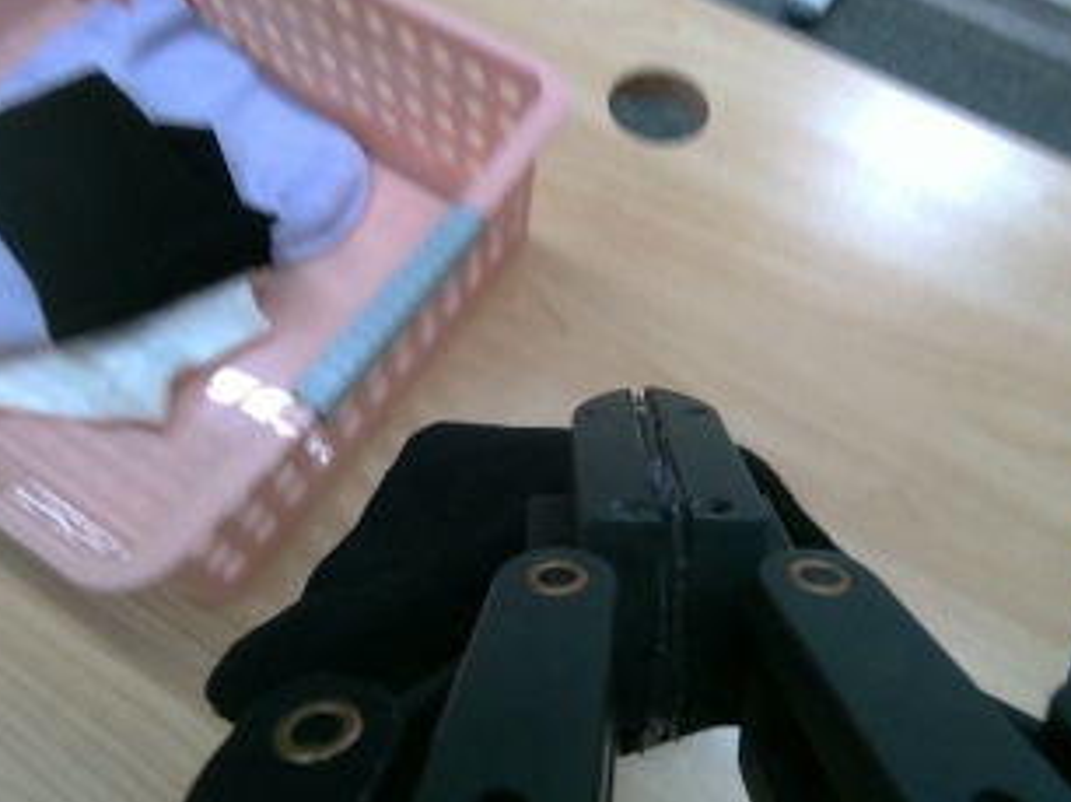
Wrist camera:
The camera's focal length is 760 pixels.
### Measured side to side, is the black soft cloth seen at (103, 190) larger than 5.6 centimeters? Answer yes or no.
Yes.

### Between the pink basket and the black soft cloth seen at (103, 190), which is further from where the shot was taken?
The black soft cloth.

